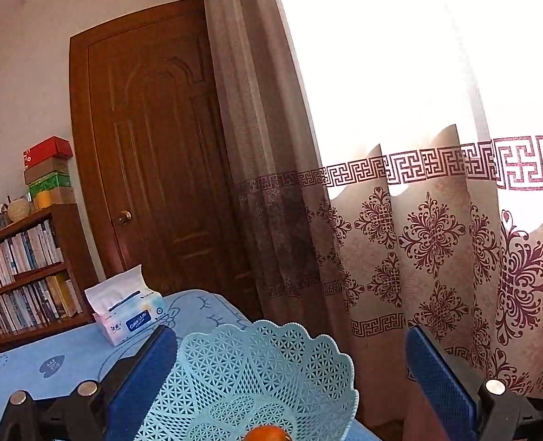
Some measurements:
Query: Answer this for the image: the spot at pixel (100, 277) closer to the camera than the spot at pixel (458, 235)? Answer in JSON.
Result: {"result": false}
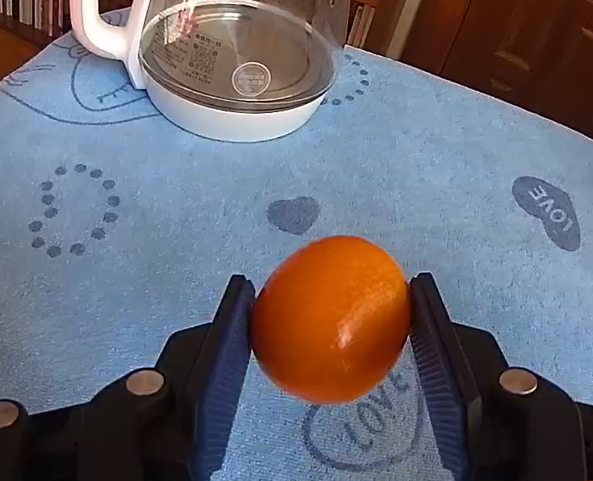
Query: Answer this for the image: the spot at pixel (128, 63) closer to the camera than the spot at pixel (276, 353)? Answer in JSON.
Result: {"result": false}
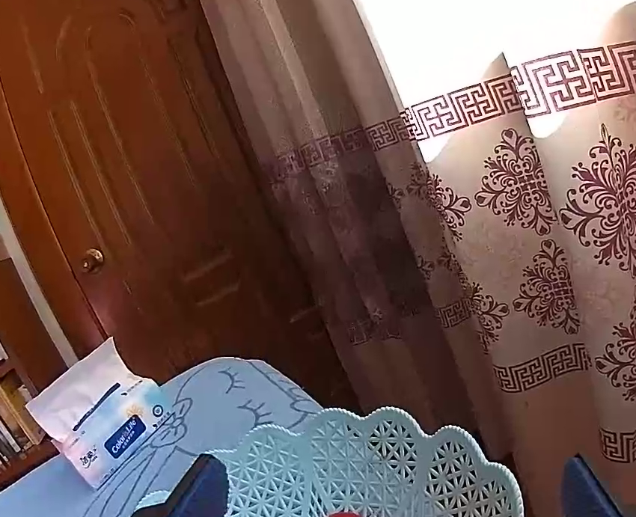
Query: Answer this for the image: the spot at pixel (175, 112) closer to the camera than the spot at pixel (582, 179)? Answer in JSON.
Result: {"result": false}
